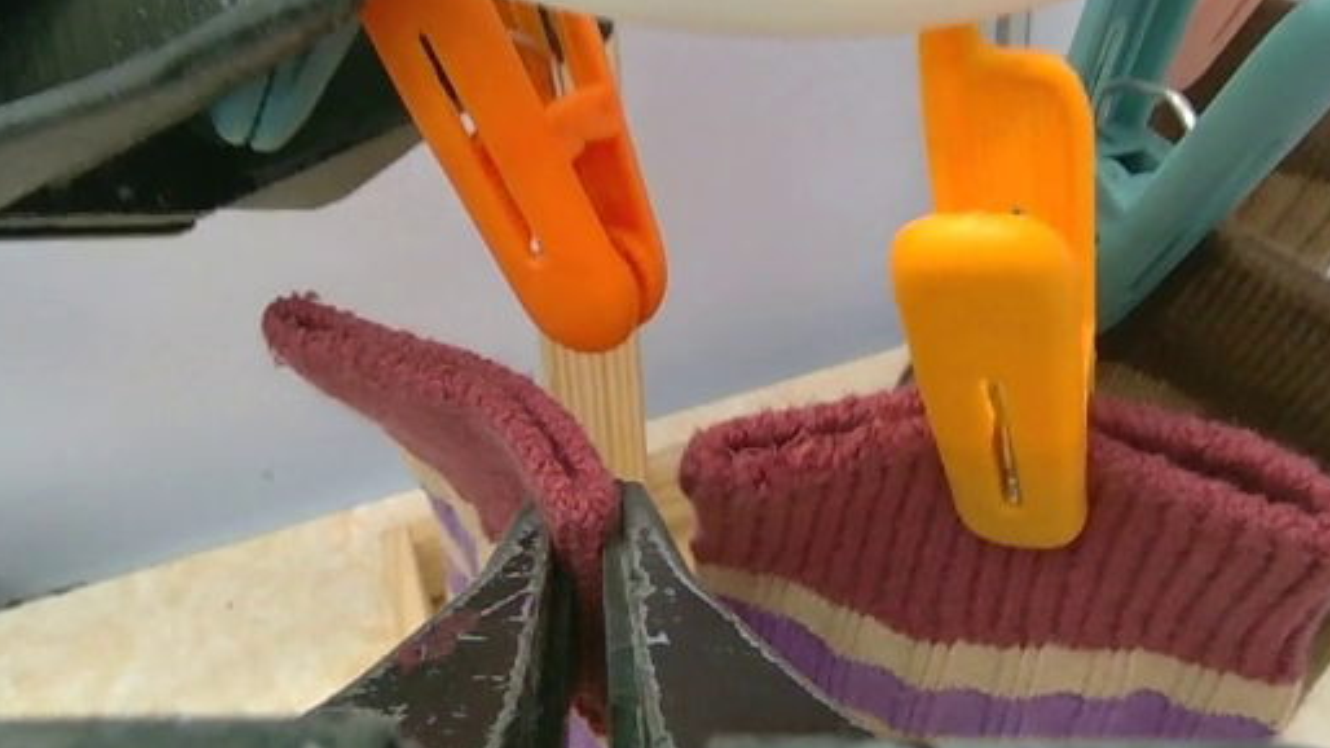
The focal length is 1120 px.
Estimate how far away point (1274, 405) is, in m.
0.117
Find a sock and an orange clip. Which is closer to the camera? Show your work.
Sock: at (1132, 635), depth ≈ 11.9 cm
Orange clip: at (994, 265), depth ≈ 8.5 cm
Depths: 8.5 < 11.9
Closer to the camera: orange clip
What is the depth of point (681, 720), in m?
0.074
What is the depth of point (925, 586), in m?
0.124
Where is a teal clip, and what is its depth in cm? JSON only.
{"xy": [265, 112], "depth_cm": 12.6}
